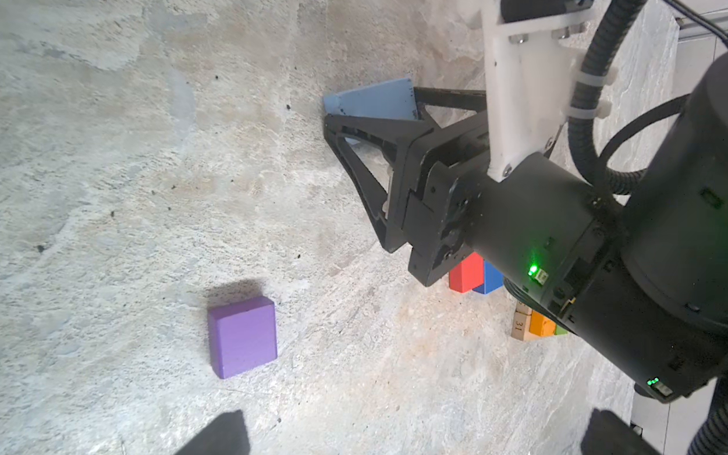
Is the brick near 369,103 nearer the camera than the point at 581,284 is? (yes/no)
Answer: No
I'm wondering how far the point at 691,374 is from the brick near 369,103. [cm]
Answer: Looks like 19.5 cm.
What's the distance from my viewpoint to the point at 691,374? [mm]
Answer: Close to 121 mm.
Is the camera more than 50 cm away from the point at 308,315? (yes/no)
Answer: No
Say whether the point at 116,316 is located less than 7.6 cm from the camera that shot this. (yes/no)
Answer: No
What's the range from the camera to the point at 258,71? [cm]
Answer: 21.0 cm from the camera.
